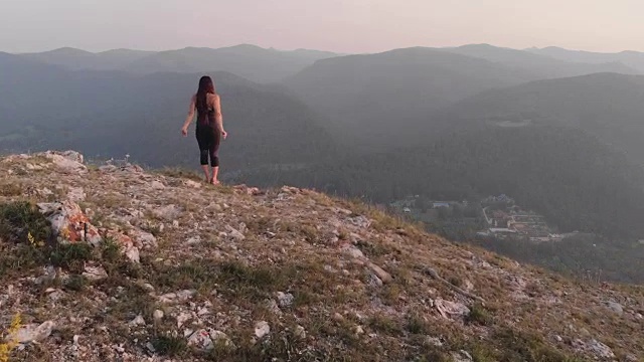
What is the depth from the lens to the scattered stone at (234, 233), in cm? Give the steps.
Opposite edges: (224, 226), (244, 238)
True span across the view ≈ 40.4 cm
Span in the image = √((244 - 224)² + (238 - 226)²) = 23 px
Focal length ≈ 470 px
Distance from the camera = focal length · true span / span in the image = 470 · 40.4 / 23 = 825.6 cm
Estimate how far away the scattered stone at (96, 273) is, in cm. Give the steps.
Opposite edges: (81, 273), (107, 274)
True span across the view ≈ 32.2 cm
Span in the image = √((107 - 81)² + (274 - 273)²) = 26 px
Distance from the camera = focal length · true span / span in the image = 470 · 32.2 / 26 = 582.1 cm
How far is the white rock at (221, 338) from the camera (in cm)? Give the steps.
Opposite edges: (210, 337), (232, 341)
True span across the view ≈ 25.3 cm
Span in the image = √((232 - 210)² + (341 - 337)²) = 22 px
Distance from the camera = focal length · true span / span in the image = 470 · 25.3 / 22 = 540.5 cm
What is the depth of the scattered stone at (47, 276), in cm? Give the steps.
Opposite edges: (35, 278), (55, 278)
True span across the view ≈ 24.2 cm
Span in the image = 55 - 35 = 20 px
Distance from the camera = focal length · true span / span in the image = 470 · 24.2 / 20 = 568.7 cm
